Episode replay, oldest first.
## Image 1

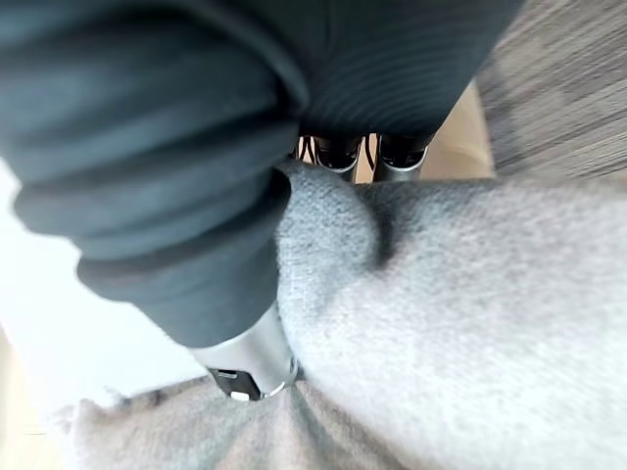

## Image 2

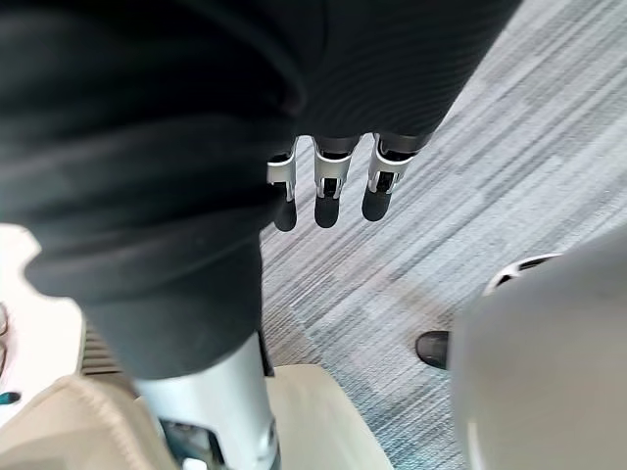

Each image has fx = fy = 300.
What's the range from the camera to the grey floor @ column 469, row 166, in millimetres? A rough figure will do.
566
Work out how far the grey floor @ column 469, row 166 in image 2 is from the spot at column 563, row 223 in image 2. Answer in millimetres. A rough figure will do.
181
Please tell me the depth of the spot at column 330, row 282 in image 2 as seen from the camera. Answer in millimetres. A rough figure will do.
611
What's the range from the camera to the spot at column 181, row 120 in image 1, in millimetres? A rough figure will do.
41
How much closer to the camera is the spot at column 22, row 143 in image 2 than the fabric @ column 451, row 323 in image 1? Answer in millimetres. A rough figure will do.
29
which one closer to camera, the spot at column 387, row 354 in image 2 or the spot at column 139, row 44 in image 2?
spot at column 139, row 44 in image 2
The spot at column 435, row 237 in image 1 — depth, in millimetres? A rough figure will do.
72
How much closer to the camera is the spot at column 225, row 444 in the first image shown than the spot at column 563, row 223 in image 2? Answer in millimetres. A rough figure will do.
409
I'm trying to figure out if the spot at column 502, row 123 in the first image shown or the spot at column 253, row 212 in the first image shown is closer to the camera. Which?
spot at column 253, row 212 in the first image shown
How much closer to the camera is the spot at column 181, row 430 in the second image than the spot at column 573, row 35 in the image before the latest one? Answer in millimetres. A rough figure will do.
349
